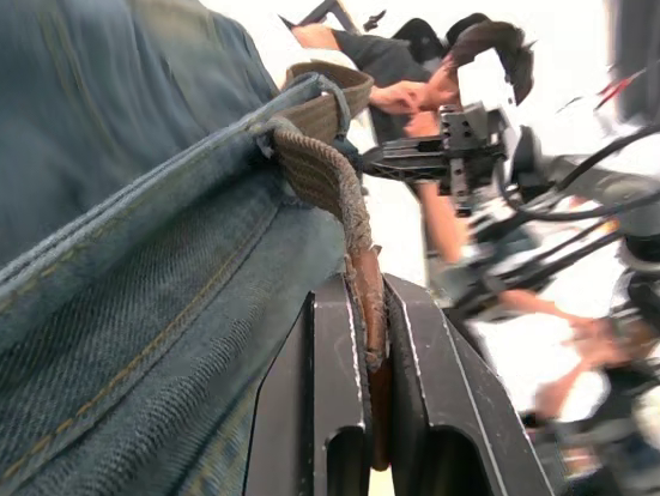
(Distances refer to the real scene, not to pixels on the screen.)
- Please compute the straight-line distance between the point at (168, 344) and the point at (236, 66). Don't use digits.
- twenty-six centimetres
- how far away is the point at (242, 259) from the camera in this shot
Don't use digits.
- fifteen centimetres
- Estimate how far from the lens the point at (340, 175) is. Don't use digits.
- eleven centimetres
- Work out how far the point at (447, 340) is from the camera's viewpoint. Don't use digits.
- seven centimetres
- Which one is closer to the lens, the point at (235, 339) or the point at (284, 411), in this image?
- the point at (284, 411)
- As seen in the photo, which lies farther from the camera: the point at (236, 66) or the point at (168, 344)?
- the point at (236, 66)
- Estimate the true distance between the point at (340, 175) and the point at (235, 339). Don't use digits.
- five centimetres
